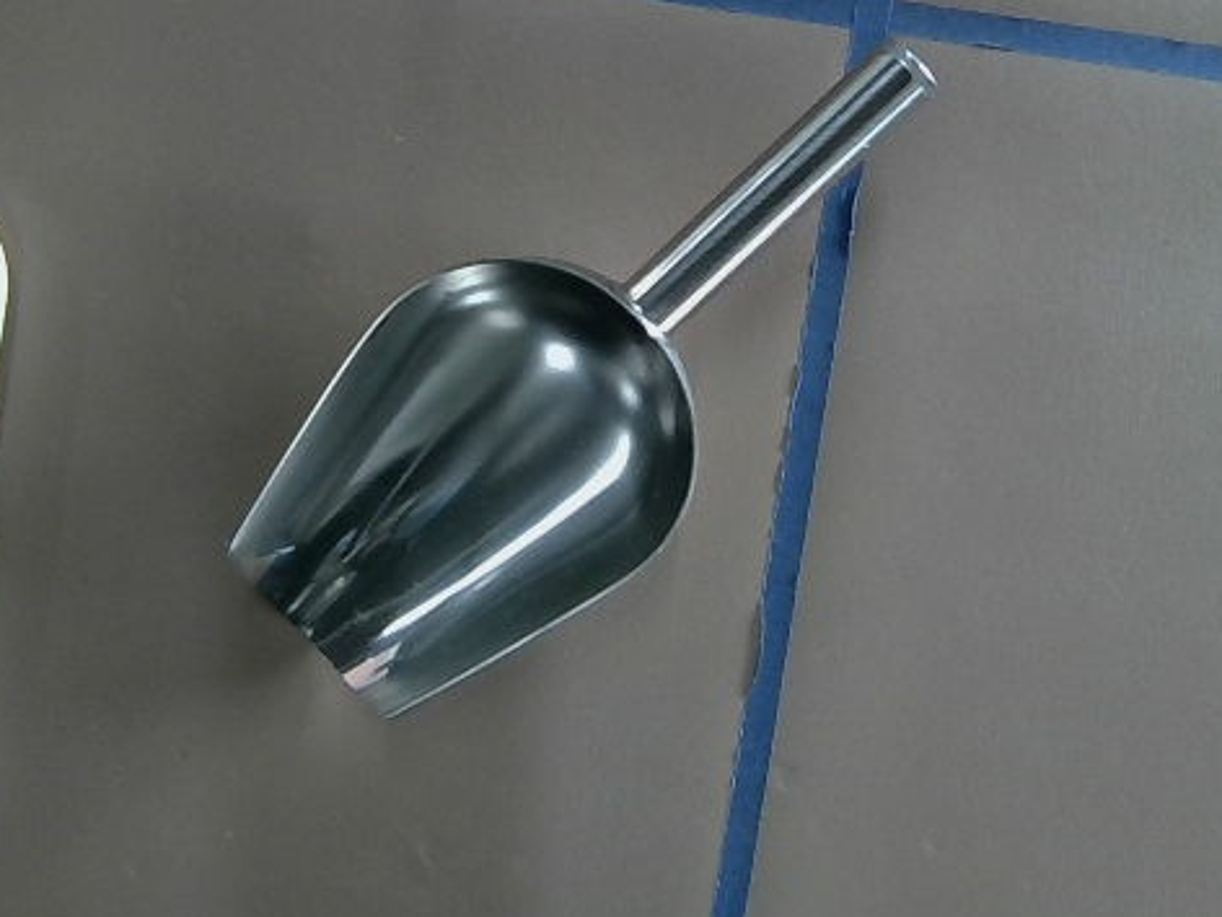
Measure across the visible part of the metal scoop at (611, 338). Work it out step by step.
True size: about 23.5 cm
Edge pixels: (312, 639), (901, 49)
Apparent size = sqrt((901 - 312)^2 + (639 - 49)^2) = 834 px
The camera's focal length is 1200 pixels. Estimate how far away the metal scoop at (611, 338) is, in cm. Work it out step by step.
Depth = focal length * true size / apparent size = 1200 * 23.5 / 834 = 33.8 cm
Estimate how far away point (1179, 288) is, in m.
0.357
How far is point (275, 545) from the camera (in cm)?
34.5
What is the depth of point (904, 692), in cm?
36.5
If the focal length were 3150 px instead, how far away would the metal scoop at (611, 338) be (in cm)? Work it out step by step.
Depth = focal length * true size / apparent size = 3150 * 23.5 / 834 = 88.8 cm
